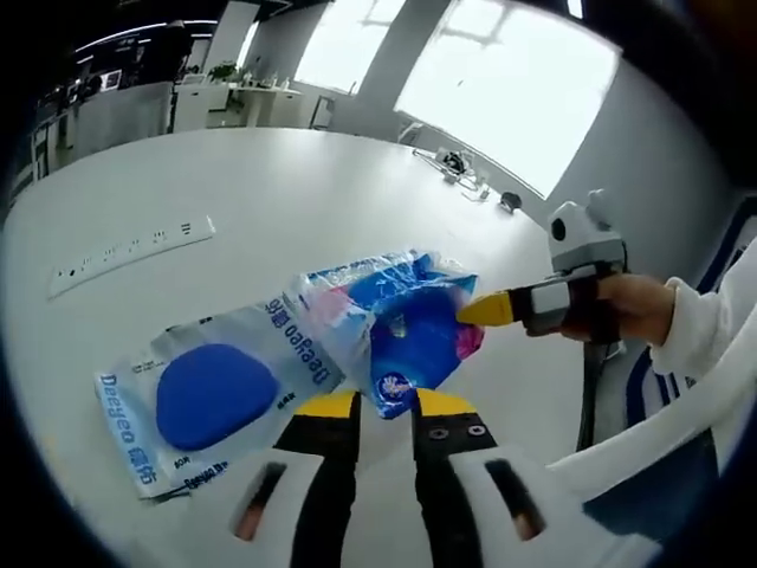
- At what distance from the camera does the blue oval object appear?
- Around 0.138 m.
